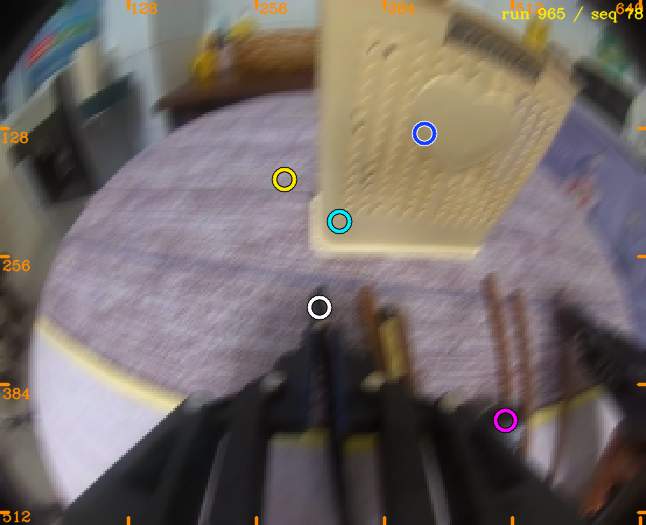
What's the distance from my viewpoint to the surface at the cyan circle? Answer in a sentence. From the viewpoint of this photo, the surface at the cyan circle is 5.6 inches away.
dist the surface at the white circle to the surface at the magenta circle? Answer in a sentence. The distance separating the surface at the white circle and the surface at the magenta circle is roughly 4.7 inches.
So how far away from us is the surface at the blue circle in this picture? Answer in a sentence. The distance between the lens and the surface at the blue circle is 3.6 inches.
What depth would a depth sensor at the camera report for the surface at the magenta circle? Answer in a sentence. From the viewpoint of this photo, the surface at the magenta circle is 3.1 inches away.
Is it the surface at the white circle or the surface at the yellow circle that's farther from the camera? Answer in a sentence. From the camera's viewpoint, the farther of the surface at the white circle and the surface at the yellow circle is the surface at the yellow circle.
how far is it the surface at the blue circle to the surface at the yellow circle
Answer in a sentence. The Euclidean distance from the surface at the blue circle to the surface at the yellow circle measures 5.7 inches.
